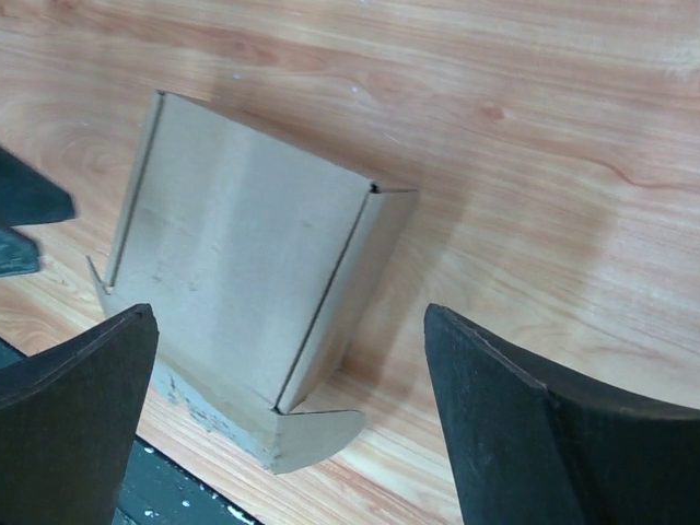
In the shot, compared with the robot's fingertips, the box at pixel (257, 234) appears higher.
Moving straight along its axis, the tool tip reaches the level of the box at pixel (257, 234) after 47 mm.
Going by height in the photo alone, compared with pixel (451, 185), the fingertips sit lower.
